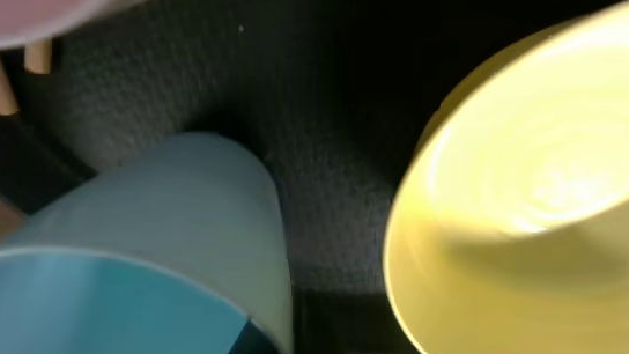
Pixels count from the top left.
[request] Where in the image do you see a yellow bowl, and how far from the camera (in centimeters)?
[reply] (534, 194), 13.4 cm
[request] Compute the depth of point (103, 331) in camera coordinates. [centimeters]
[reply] around 11.1 cm
